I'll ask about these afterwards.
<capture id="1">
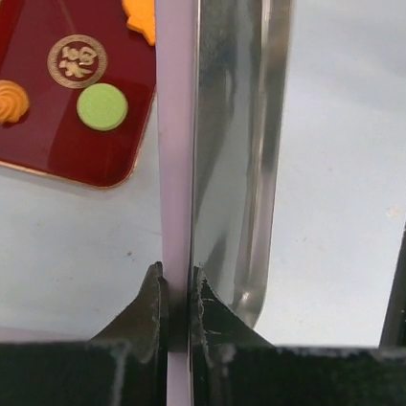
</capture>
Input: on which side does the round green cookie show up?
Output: Left
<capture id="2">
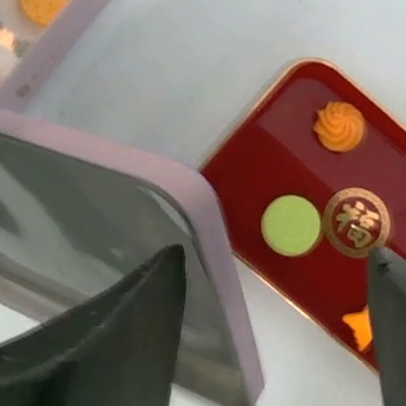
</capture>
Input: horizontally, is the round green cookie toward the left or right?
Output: Right
